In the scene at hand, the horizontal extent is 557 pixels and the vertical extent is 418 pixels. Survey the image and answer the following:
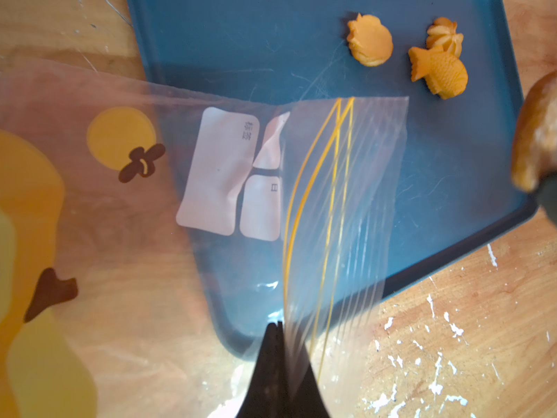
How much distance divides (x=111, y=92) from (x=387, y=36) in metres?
0.212

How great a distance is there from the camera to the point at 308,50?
0.606 feet

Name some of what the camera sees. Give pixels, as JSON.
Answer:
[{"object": "bag", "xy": [219, 170]}]

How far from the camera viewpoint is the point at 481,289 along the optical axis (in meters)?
0.248

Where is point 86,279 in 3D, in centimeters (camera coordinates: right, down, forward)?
(-11.2, 3.8, 14.2)

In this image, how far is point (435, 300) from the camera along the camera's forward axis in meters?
0.227

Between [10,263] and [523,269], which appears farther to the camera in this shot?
[523,269]

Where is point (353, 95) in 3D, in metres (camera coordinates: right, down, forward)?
(0.064, -0.091, 0.196)

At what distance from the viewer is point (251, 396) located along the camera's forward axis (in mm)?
64

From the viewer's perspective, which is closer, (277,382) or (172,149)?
(277,382)

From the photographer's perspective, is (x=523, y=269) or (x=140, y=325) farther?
(x=523, y=269)

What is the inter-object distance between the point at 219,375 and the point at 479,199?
0.293 m

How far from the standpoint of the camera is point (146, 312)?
0.496ft

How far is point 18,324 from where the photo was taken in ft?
0.437

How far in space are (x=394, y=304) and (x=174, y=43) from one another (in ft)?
0.853

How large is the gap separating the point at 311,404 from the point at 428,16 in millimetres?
323

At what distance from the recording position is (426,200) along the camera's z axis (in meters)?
0.220

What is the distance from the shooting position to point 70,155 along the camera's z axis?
0.141 metres
